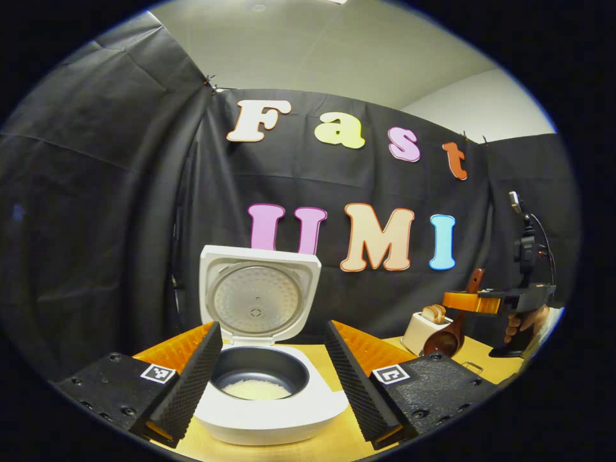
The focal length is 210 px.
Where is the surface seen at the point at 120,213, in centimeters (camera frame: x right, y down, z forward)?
(-50.9, -6.0, 38.9)

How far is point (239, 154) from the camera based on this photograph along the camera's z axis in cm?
80.5

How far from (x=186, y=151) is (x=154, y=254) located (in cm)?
49.3

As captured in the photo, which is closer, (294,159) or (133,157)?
(133,157)

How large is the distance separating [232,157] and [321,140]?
1.316 ft

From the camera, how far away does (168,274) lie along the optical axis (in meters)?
0.62

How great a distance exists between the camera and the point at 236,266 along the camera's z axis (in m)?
0.34

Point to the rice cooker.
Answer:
(263,392)

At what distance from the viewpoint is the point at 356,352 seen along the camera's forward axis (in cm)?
10.0

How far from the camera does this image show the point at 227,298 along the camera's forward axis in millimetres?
353

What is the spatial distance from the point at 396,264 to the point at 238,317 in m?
0.69

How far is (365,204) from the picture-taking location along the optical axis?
805mm

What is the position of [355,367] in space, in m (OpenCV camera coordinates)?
(0.029, 0.080, 0.083)

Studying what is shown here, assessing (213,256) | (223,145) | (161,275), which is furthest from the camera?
(223,145)

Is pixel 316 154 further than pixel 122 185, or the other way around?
pixel 316 154

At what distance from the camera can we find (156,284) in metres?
0.55

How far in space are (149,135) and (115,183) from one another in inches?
9.16

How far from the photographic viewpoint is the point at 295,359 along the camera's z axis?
13.57 inches
